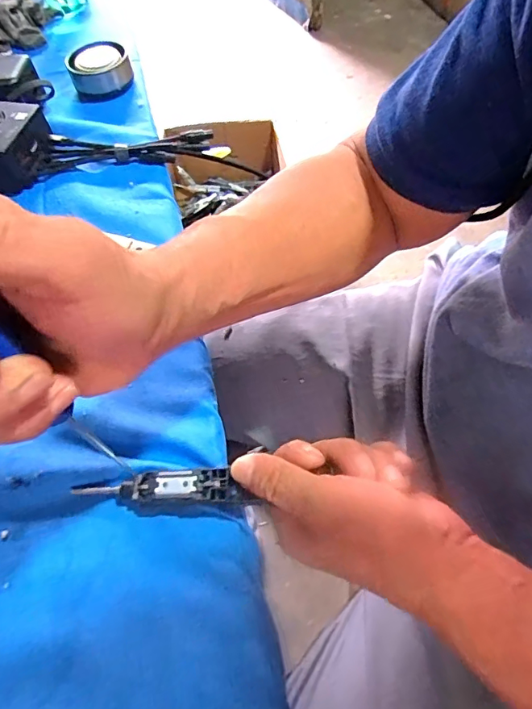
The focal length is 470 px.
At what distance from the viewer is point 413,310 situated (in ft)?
1.404

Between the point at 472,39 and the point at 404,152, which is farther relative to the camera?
the point at 404,152

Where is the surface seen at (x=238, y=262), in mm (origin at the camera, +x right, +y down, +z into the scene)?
(-14, -47, 232)

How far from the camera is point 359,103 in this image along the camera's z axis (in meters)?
1.500

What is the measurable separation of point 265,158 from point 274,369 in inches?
34.86

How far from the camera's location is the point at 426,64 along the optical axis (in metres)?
0.248

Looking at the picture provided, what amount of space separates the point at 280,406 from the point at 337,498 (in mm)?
220

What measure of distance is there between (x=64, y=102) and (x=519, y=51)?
459mm

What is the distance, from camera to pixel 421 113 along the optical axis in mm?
250

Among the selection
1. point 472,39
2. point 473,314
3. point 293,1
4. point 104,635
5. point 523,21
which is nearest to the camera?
point 523,21

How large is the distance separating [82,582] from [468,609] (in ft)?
0.632

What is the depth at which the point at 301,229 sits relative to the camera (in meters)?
0.266

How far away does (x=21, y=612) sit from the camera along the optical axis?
272 millimetres

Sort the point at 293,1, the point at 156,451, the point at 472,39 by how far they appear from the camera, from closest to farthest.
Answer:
the point at 472,39, the point at 156,451, the point at 293,1

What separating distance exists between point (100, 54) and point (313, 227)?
38.0cm

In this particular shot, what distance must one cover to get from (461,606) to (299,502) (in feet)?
0.260

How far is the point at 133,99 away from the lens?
47.8 centimetres

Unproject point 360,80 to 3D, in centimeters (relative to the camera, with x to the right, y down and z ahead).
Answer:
(31.2, -90.5, 144.3)

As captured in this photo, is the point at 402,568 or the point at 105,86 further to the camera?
the point at 105,86

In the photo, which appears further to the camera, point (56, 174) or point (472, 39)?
point (56, 174)

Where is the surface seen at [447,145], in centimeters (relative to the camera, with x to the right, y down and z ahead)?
(10.0, -11.6, 24.9)

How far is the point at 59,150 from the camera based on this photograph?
41.7 cm

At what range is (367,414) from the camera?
1.370 feet
